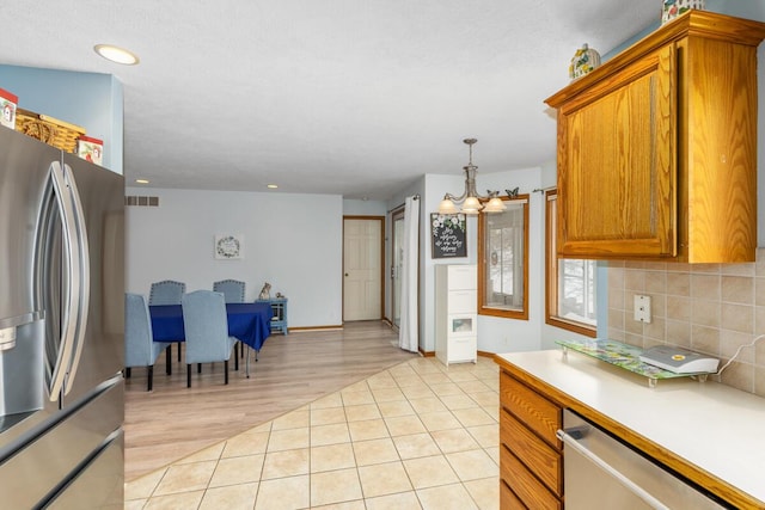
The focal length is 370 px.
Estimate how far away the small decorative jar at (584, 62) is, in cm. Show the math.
Endpoints: (568, 75), (599, 53)
Physical span ≈ 16.2 cm
Span in the image = sqrt((599 - 568)^2 + (75 - 53)^2) = 38 px
Depth = focal length * physical span / span in the image = 370 * 16.2 / 38 = 157.7 cm
